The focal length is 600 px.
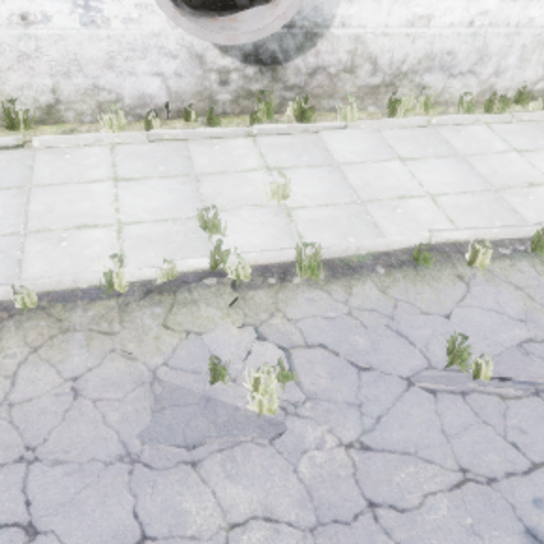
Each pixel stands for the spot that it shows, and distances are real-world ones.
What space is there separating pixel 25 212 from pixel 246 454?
4171mm

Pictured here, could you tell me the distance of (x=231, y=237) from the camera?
6.94m

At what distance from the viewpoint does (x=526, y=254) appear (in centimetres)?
696

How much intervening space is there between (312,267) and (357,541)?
9.44 ft

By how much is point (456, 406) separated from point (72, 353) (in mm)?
3433

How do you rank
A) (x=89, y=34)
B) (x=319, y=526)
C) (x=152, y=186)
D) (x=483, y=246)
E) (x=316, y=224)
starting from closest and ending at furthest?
(x=319, y=526), (x=483, y=246), (x=316, y=224), (x=152, y=186), (x=89, y=34)

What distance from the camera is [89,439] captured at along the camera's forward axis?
4.84 metres

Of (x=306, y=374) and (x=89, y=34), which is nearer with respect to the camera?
(x=306, y=374)

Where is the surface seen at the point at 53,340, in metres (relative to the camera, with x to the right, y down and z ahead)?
(-1.95, 0.61, 5.65)

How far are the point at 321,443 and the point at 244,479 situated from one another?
2.23 feet

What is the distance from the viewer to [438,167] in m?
8.52

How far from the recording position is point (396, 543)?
4226mm

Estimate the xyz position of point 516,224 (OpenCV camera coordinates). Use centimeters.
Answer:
(317, -62, 746)

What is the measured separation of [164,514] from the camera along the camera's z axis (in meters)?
4.37

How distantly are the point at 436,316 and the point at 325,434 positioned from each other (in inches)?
72.9

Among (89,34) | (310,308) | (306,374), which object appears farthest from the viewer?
(89,34)

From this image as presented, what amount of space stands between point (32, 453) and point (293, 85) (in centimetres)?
669

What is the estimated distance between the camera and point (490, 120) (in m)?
9.79

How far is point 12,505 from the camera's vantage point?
14.5 feet

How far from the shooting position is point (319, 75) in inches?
369

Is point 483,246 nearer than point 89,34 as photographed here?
Yes

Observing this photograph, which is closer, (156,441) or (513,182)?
(156,441)

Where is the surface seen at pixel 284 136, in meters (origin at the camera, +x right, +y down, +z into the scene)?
(0.22, -2.07, 9.07)
